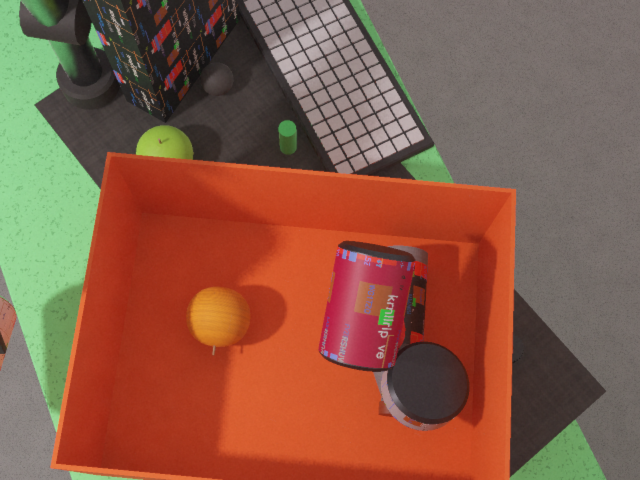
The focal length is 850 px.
The ball at column 216, row 79 sits 1005 millimeters from the camera.
The camera sees the spot at pixel column 423, row 106 at a depth of 2021 millimeters.
Taking depth into account, the can at column 425, row 386 and the ball at column 216, row 79 are 436 millimeters apart.
